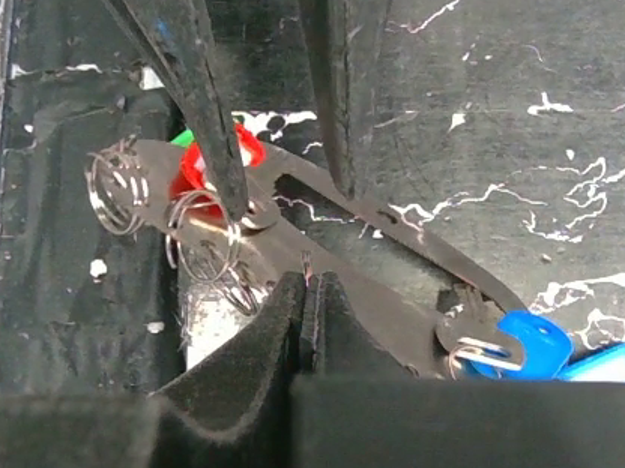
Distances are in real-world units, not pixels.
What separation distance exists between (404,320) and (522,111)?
0.11 meters

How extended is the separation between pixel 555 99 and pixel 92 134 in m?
0.17

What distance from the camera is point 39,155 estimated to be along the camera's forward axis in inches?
9.59

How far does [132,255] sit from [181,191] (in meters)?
0.06

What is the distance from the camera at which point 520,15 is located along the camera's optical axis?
0.797 feet

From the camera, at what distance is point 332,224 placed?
0.23 metres

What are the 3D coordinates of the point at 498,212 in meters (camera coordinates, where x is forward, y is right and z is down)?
(0.230, 0.066, -0.008)

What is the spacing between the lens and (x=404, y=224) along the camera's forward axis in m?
0.23

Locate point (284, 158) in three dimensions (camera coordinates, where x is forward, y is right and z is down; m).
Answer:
(0.223, -0.009, -0.026)

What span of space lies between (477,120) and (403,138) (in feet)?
0.09

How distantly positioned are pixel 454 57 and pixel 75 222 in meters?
0.15

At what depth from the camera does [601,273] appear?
8.84 inches

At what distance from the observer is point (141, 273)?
0.23 m

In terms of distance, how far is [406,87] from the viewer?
0.787 feet

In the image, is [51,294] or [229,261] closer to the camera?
[229,261]

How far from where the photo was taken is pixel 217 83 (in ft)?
0.40

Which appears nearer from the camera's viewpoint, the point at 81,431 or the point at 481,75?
the point at 81,431

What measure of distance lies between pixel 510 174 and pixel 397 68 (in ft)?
0.19

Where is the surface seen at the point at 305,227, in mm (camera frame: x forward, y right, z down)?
(232, -2, -3)

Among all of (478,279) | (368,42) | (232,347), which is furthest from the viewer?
(478,279)

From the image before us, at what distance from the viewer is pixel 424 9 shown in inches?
9.64

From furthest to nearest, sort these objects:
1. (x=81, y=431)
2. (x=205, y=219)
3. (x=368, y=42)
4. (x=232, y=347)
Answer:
1. (x=205, y=219)
2. (x=368, y=42)
3. (x=232, y=347)
4. (x=81, y=431)
